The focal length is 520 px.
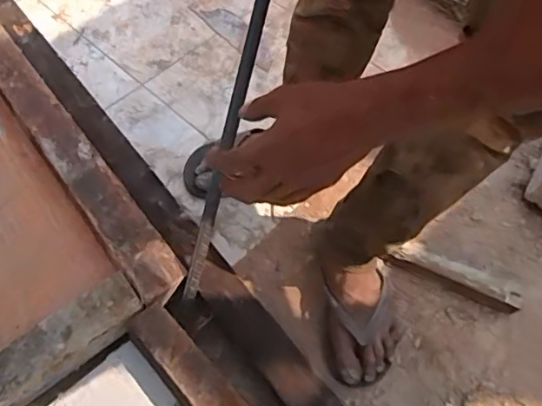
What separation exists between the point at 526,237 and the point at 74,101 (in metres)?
0.805

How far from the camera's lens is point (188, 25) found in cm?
112.7

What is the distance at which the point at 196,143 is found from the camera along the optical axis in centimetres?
96.9

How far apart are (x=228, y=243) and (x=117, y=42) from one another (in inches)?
20.46

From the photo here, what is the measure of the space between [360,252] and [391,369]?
0.185 meters

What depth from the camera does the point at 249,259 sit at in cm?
87.2

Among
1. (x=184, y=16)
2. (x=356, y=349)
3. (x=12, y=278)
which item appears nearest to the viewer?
(x=12, y=278)

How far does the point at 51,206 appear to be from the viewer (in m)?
0.795

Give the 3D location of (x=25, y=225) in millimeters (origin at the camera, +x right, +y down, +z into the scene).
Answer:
(-387, 37, 778)

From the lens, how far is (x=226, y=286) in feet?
2.402

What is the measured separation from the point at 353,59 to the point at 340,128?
31.8cm

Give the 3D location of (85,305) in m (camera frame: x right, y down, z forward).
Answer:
(-0.250, 0.137, 0.686)

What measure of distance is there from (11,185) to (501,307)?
2.612 ft

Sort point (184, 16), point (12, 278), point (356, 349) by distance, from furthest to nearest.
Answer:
1. point (184, 16)
2. point (356, 349)
3. point (12, 278)

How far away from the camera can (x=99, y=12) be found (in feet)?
3.631

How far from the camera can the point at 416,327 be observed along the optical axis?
876 millimetres

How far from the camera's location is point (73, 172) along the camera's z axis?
77.2cm

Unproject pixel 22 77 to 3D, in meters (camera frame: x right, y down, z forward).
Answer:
(-0.441, -0.221, 0.849)

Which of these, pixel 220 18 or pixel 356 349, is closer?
pixel 356 349

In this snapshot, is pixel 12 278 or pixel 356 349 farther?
pixel 356 349

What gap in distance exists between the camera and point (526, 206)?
103.1 centimetres

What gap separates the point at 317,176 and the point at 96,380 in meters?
0.426

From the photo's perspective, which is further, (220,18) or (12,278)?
(220,18)
